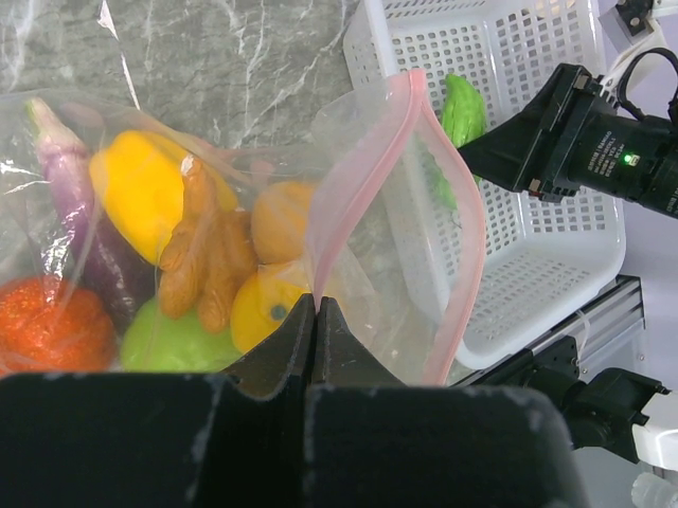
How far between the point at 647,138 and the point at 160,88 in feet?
1.168

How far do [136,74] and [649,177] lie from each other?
378 mm

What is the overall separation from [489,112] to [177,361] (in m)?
0.419

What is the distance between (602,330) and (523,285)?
0.293m

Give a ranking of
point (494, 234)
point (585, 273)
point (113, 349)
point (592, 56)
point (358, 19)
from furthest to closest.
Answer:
point (494, 234) > point (585, 273) > point (592, 56) > point (358, 19) > point (113, 349)

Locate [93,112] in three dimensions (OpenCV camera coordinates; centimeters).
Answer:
(-17.4, -10.3, 29.3)

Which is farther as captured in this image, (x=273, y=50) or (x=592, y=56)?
(x=592, y=56)

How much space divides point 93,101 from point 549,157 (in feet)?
1.130

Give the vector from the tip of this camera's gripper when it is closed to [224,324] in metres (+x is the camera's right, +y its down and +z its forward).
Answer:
(-0.060, 0.021, 0.090)

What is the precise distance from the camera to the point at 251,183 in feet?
1.094

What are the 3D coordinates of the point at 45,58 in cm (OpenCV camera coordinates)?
(-19.9, -13.5, 27.9)

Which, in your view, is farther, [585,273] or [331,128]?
[585,273]

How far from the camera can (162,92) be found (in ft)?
1.035

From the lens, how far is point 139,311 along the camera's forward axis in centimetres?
25.7

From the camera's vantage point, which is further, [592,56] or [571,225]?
[571,225]

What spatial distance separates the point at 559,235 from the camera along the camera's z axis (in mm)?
486

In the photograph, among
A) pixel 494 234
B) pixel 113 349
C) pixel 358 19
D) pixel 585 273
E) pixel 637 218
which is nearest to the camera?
pixel 113 349

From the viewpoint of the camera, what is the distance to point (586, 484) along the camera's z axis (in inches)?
25.34

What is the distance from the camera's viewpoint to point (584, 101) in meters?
0.301

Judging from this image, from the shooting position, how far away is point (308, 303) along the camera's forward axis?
133 millimetres

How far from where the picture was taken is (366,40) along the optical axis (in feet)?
1.040

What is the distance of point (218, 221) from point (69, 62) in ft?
0.541

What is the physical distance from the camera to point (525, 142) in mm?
331

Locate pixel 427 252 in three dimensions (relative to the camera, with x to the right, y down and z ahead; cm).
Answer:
(7.2, -0.3, 33.1)

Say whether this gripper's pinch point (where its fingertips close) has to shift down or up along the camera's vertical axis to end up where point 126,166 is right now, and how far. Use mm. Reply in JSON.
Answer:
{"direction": "up", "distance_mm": 73}

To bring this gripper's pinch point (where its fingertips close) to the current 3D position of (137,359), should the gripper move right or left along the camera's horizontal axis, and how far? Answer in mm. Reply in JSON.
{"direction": "left", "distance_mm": 113}

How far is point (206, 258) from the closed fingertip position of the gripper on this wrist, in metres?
0.119
